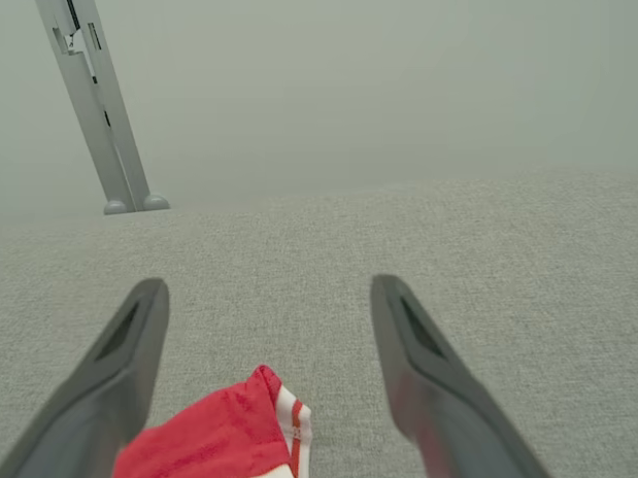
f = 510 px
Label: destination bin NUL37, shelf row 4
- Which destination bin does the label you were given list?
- Bin NUL37
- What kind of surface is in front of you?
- It is a grey, finely speckled surface.
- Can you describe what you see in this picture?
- Between and below two dark, blurry gripper fingers, a red cloth with white and red trim lies on a speckled grey surface, with a pale wall and a grey metal post behind it.
- Depth of the point at column 76, row 48 from the viewer (meters)?
- It's about 0.680 m away.
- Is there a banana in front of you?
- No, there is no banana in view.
